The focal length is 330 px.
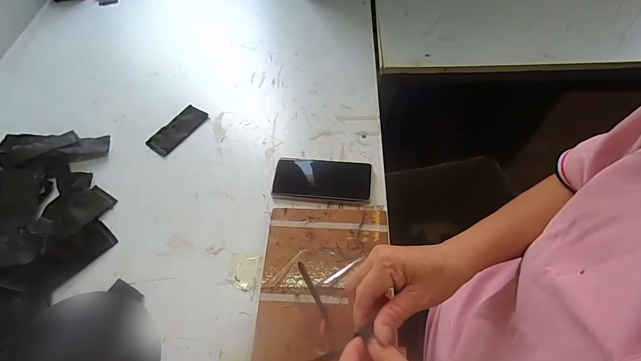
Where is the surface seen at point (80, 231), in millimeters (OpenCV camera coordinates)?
(-371, 79, 502)

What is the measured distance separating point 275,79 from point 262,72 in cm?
3.6

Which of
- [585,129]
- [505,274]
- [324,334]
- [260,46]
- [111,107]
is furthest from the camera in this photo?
[585,129]

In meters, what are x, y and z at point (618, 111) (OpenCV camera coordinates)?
(0.781, -0.180, 0.853)

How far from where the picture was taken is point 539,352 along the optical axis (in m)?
0.25

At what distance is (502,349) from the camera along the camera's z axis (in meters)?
0.30

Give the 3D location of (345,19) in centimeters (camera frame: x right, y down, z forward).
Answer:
(6.0, -38.6, 78.2)

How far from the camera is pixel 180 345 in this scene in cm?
42.9

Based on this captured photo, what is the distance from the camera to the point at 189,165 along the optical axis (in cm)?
57.5

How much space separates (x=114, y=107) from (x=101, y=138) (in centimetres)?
8.5

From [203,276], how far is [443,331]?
0.34 meters

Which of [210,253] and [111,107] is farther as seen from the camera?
[111,107]

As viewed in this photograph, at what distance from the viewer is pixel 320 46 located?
0.73 m

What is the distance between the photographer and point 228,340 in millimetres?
428

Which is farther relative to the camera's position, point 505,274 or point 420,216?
point 420,216

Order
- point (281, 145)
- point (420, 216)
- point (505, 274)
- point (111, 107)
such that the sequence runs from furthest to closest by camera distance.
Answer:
point (420, 216), point (111, 107), point (281, 145), point (505, 274)

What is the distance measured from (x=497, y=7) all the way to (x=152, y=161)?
2.896ft

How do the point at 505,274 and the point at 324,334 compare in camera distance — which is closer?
the point at 505,274

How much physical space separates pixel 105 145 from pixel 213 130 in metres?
0.20

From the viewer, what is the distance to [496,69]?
26.65 inches

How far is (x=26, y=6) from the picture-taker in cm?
93.4

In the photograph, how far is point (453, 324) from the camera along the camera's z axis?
1.259 feet

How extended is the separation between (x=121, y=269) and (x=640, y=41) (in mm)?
1065
